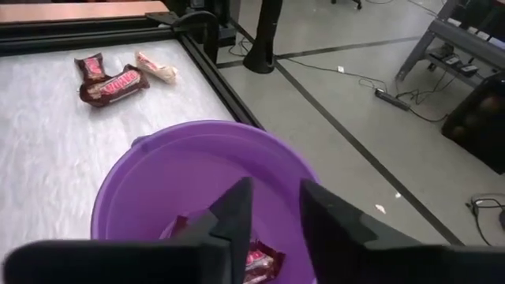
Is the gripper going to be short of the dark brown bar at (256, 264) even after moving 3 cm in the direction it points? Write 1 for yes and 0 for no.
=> 1
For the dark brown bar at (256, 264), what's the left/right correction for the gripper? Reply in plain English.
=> 0.8 cm to the left or so.
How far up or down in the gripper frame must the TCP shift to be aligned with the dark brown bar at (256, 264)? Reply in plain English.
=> Just 10.1 cm down.
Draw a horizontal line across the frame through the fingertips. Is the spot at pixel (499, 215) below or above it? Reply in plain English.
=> In the frame, the spot at pixel (499, 215) is below the fingertips.
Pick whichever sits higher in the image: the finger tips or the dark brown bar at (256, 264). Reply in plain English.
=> The finger tips are higher in the image.
